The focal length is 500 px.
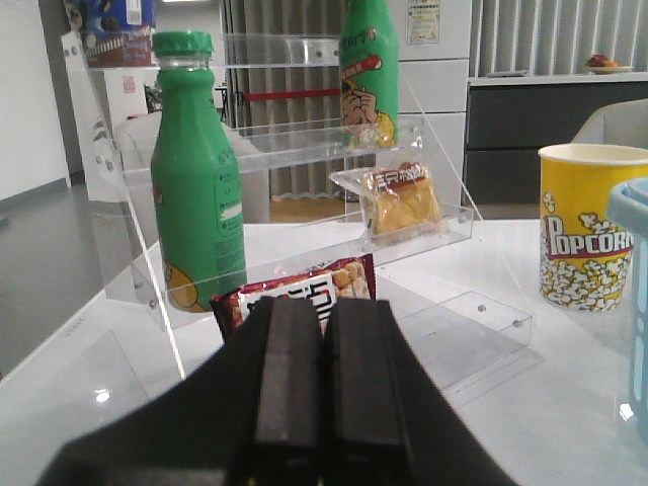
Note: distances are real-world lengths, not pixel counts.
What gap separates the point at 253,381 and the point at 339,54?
50.3cm

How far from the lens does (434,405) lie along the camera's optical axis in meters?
0.079

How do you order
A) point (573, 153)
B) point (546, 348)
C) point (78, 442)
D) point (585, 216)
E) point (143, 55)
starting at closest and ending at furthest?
point (78, 442), point (143, 55), point (546, 348), point (585, 216), point (573, 153)

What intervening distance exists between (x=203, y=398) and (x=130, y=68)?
44.8 cm

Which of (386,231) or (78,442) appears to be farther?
(386,231)

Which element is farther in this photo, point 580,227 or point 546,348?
point 580,227

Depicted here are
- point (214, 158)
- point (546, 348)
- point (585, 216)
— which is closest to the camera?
point (214, 158)

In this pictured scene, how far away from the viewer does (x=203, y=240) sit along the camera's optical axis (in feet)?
1.216

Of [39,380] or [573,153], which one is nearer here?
[39,380]

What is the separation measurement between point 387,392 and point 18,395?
49.1cm

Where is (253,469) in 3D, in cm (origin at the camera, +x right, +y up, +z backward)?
(-1.0, -3.5, -7.1)

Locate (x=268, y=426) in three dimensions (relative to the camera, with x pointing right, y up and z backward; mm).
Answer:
(-8, -30, -73)

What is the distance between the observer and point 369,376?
0.084 m

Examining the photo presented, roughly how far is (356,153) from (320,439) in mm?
446

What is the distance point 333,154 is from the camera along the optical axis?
1.635 feet

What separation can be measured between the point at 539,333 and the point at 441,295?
0.425 ft

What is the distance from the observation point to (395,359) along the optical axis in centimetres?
9.0

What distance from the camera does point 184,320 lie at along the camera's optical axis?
1.237 feet

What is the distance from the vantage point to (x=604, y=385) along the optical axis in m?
0.445

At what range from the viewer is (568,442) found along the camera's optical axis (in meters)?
0.379

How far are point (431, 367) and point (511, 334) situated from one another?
11.1 cm

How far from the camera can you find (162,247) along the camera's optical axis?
1.259 feet

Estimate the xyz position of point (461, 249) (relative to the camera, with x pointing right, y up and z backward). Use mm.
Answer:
(215, -46, -784)
